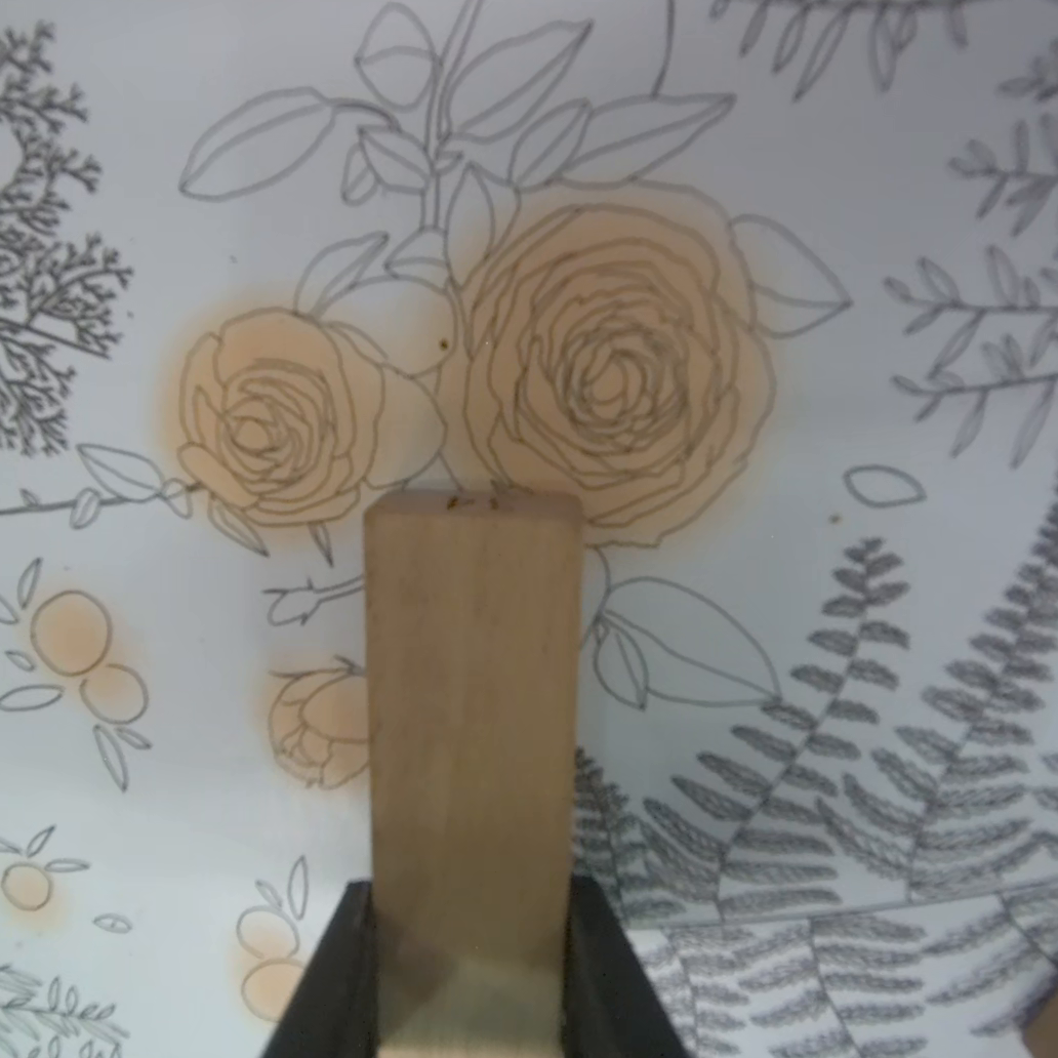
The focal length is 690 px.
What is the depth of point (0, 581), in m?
0.099
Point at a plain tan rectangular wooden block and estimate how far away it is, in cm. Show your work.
Position in the image: (475, 563)
Endpoints: (372, 803), (570, 803)
Apparent size = 570 - 372 = 198 px
True size ≈ 2.3 cm
Distance = focal length * true size / apparent size = 690 * 2.3 / 198 = 8.0 cm
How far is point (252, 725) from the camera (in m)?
0.100
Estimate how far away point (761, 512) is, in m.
0.087
